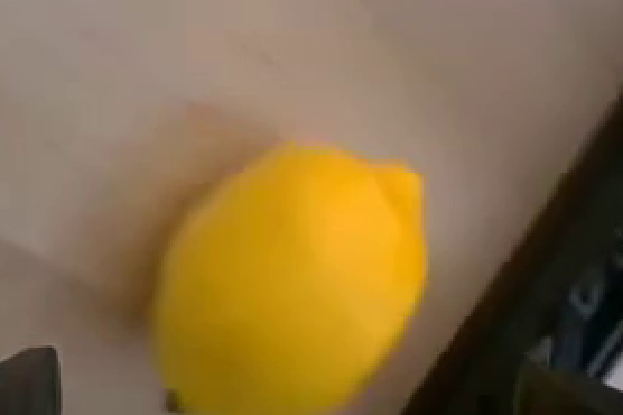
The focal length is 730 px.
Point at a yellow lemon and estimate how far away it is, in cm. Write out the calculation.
Location: (296, 256)
Opposite edges: (164, 258), (408, 317)
Size in pixels = sqrt((408 - 164)**2 + (317 - 258)**2) = 251 px
Physical size ~ 5.8 cm
Depth = focal length * physical size / size in pixels = 730 * 5.8 / 251 = 16.9 cm
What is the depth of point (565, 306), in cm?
24.5
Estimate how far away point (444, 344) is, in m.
0.260
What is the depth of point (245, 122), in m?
0.183
